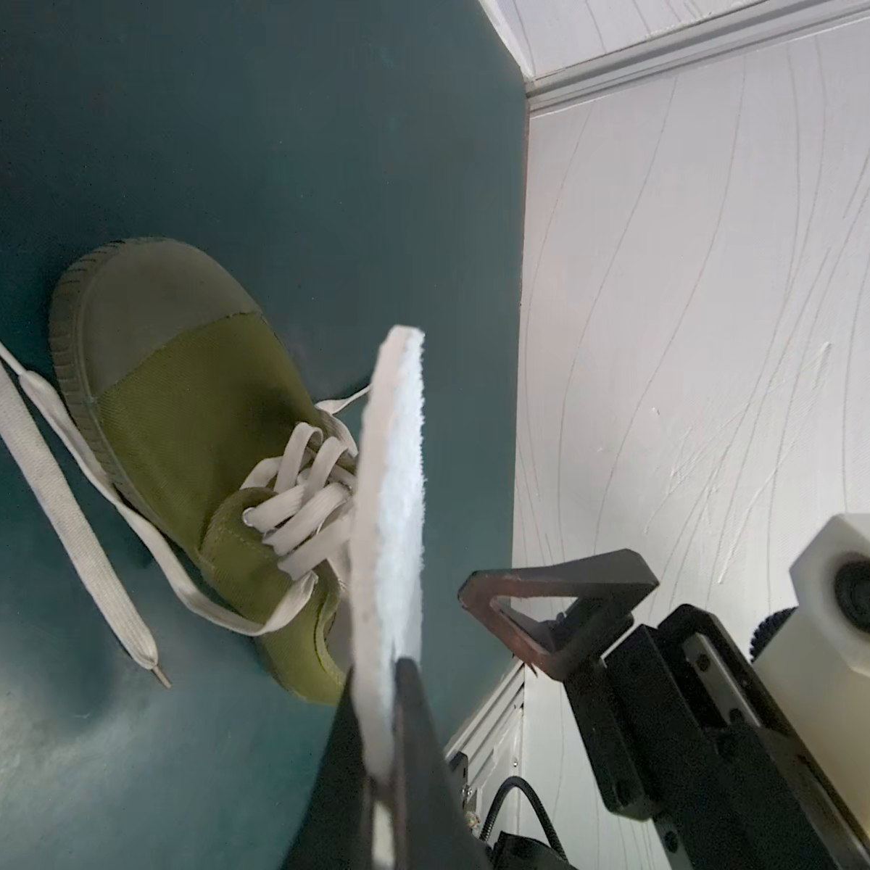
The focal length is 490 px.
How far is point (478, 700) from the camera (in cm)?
56.8
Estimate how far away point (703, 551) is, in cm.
56.8
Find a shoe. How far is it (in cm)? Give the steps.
Pixel: (215, 445)
Edge pixels: (99, 248), (333, 626)
Apparent size = √((333 - 99)² + (626 - 248)²) = 445 px
Actual size ≈ 18.2 cm
Depth = focal length · actual size / apparent size = 490 · 18.2 / 445 = 20.0 cm
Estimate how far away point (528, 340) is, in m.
0.651
